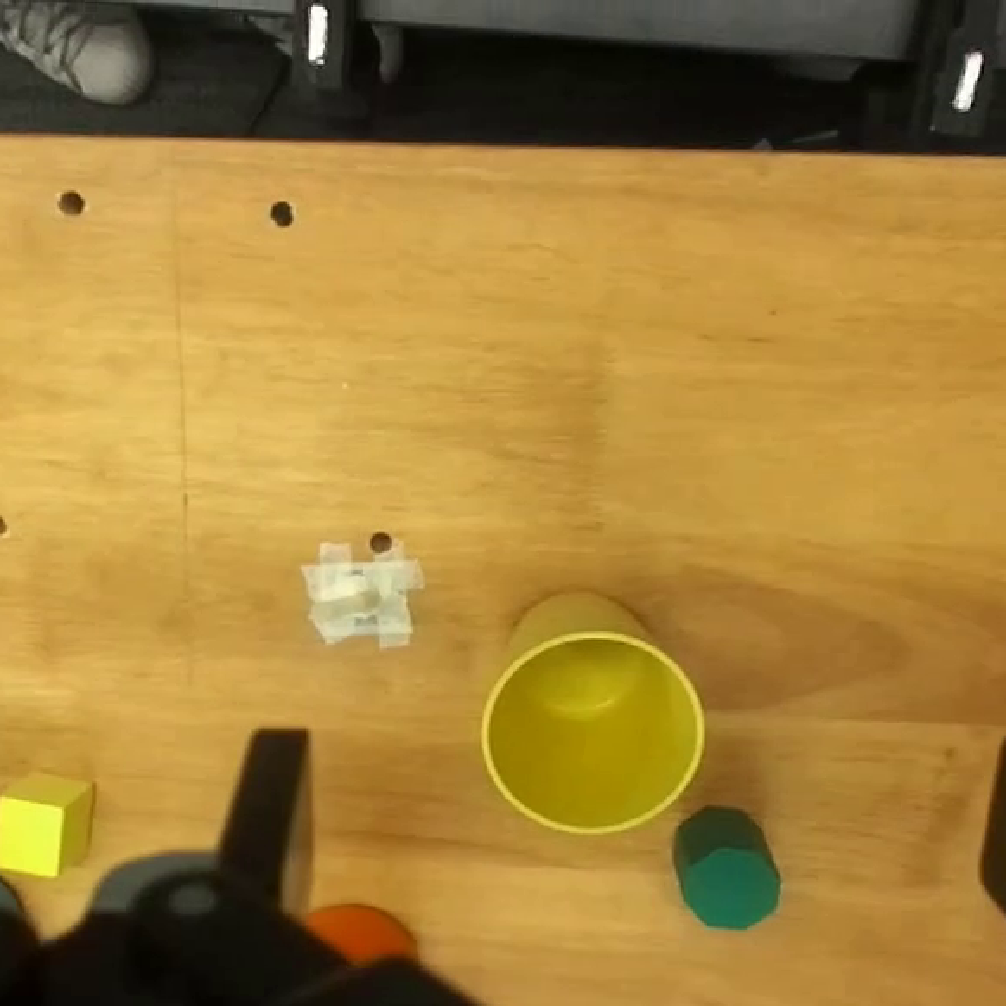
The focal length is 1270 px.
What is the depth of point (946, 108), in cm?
44.0
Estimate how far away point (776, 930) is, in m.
0.562
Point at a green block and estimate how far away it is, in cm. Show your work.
Position in the image: (728, 873)
Endpoints: (702, 808), (746, 928)
Apparent size = √((746 − 702)² + (928 − 808)²) = 128 px
Real size ≈ 5.2 cm
Depth = focal length × real size ÷ apparent size = 1270 × 5.2 ÷ 128 = 51.6 cm
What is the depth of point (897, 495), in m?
0.496
